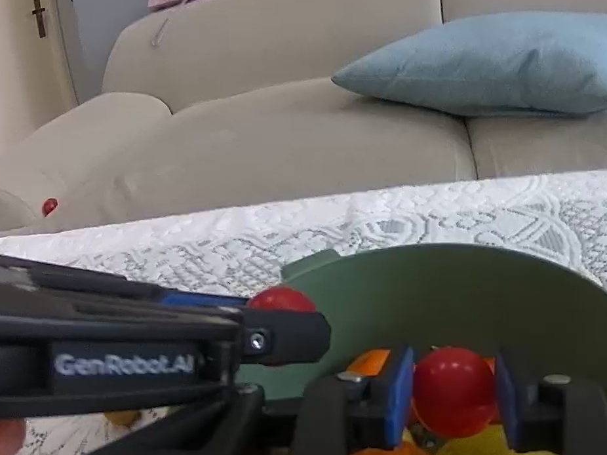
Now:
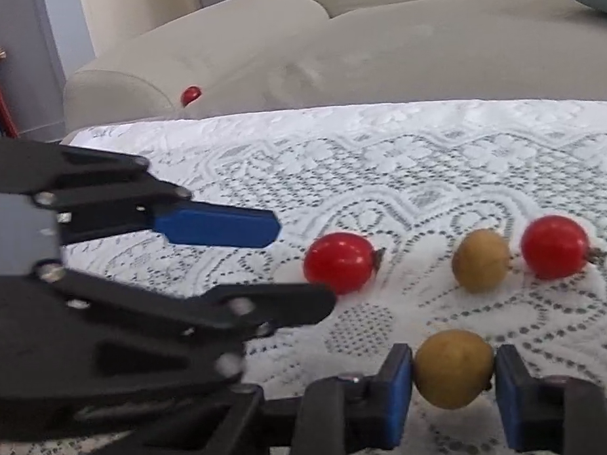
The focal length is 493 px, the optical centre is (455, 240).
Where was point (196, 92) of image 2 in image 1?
[54, 203]
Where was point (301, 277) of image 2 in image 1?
hidden
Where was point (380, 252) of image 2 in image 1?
hidden
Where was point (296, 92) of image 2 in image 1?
[120, 205]
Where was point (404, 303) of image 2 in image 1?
hidden
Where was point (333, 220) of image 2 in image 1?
hidden
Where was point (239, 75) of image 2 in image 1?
[84, 187]
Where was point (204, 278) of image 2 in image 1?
hidden
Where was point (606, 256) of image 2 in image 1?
hidden
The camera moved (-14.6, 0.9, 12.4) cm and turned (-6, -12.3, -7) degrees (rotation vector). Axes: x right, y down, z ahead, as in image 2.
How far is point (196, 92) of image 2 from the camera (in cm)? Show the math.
In image 1: (54, 203)
Lens distortion: too large to triangulate
Depth by eye ≈ 65.2 cm
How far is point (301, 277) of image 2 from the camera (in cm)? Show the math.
In image 1: hidden, so can't triangulate
Depth by eye ≈ 24.4 cm
